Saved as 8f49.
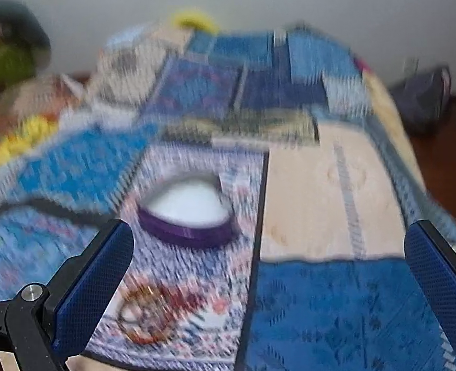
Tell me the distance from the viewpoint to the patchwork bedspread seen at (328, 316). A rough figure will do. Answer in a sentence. The photo places the patchwork bedspread seen at (328, 316) at a depth of 0.23m.
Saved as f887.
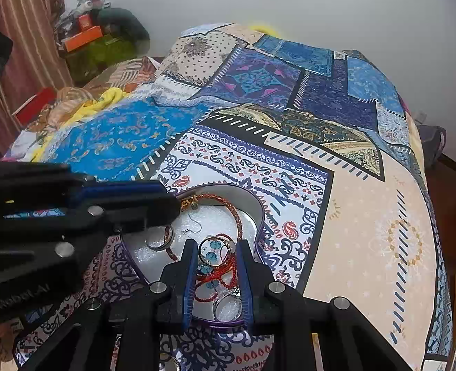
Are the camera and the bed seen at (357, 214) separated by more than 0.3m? No.
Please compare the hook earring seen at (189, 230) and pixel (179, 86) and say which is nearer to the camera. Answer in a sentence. Looking at the hook earring seen at (189, 230) and pixel (179, 86), the camera sits closer to the hook earring seen at (189, 230).
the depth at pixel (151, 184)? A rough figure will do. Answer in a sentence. The camera sees pixel (151, 184) at a depth of 0.12m.
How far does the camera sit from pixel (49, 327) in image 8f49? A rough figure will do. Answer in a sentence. Pixel (49, 327) in image 8f49 has a depth from the camera of 0.07m.
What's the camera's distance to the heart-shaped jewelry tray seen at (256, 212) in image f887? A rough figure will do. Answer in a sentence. The photo places the heart-shaped jewelry tray seen at (256, 212) in image f887 at a depth of 0.15m.
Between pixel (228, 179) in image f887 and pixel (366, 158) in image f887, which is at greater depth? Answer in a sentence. When pixel (228, 179) in image f887 and pixel (366, 158) in image f887 are compared by camera distance, the farther is pixel (366, 158) in image f887.
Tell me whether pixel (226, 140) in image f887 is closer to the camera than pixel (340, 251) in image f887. No.
